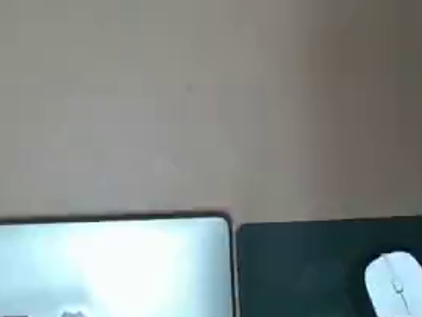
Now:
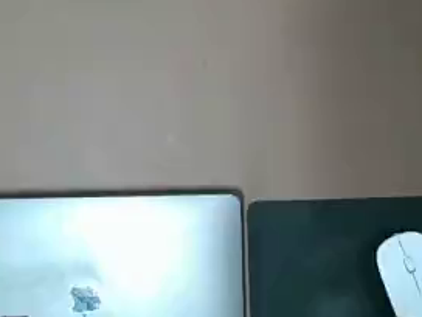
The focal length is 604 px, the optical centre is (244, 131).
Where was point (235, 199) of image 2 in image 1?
[223, 222]
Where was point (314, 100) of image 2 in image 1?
[300, 123]
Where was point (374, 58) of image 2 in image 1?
[358, 80]
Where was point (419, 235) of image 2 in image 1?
[407, 255]
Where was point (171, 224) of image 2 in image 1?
[161, 248]
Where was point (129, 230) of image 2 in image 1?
[119, 255]
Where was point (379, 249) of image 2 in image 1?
[367, 269]
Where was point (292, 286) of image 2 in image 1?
[282, 308]
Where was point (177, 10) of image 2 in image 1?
[164, 36]
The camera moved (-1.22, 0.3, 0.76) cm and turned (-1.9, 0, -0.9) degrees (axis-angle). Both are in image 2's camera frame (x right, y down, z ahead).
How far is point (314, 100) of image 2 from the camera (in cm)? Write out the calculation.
Same point in image 1: (300, 123)
Lens distortion: small
With the camera's turn undone = (300, 123) rotated by (1.9, 0, 0.9) degrees = (300, 104)
Parallax in x = 300 - 314 = -14 px
Pixels from centre = 300 - 244 = 56 px
Depth = (focal length × move right - pixels from centre × move ahead) / parallax = (604 × (-1.22) - 56 × 0.76) / (-14) = (-736.88 - 42.56) / (-14) = -779.44 / (-14) = 55.7 cm
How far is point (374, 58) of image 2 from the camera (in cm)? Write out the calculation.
Same point in image 1: (358, 80)
Lens distortion: small
With the camera's turn undone = (358, 80) rotated by (1.9, 0, 0.9) degrees = (359, 62)
Parallax in x = 359 - 374 = -15 px
Pixels from centre = 359 - 244 = 115 px
Depth = (focal length × move right - pixels from centre × move ahead) / parallax = (604 × (-1.22) - 115 × 0.76) / (-15) = (-736.88 - 87.4) / (-15) = -824.28 / (-15) = 55.0 cm
